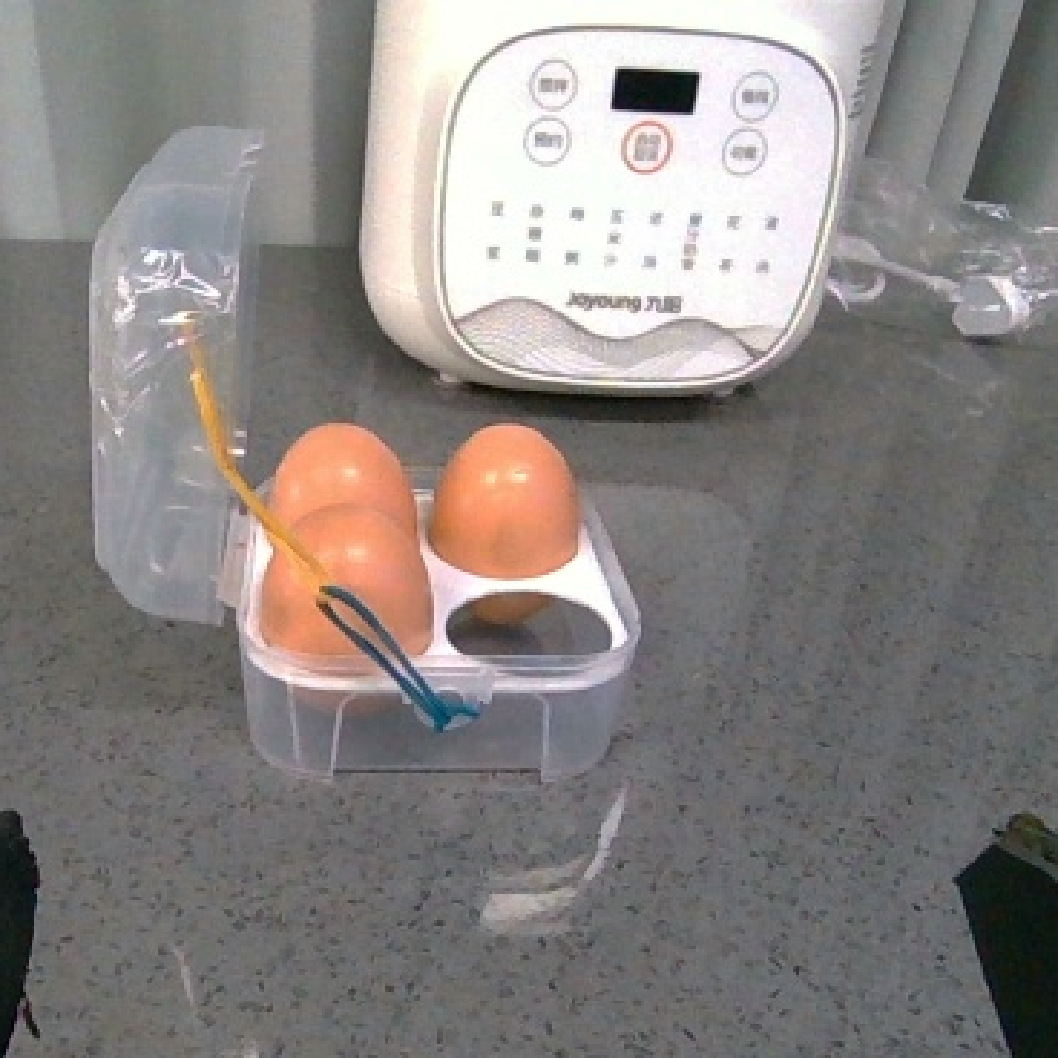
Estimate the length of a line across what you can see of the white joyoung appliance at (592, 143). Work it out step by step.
Physical span ≈ 18.7 cm
Endpoints: (370, 131), (846, 157)
Span in pixels = sqrt((846 - 370)^2 + (157 - 131)^2) = 477 px
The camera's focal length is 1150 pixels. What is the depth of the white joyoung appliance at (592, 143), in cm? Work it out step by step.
Depth = focal length * physical span / span in pixels = 1150 * 18.7 / 477 = 45.1 cm
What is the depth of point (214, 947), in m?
0.24
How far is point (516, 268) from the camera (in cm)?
44.9
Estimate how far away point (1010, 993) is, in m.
0.10
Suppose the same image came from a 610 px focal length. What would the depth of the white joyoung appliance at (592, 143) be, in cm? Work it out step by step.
Depth = focal length * physical span / span in pixels = 610 * 18.7 / 477 = 23.9 cm
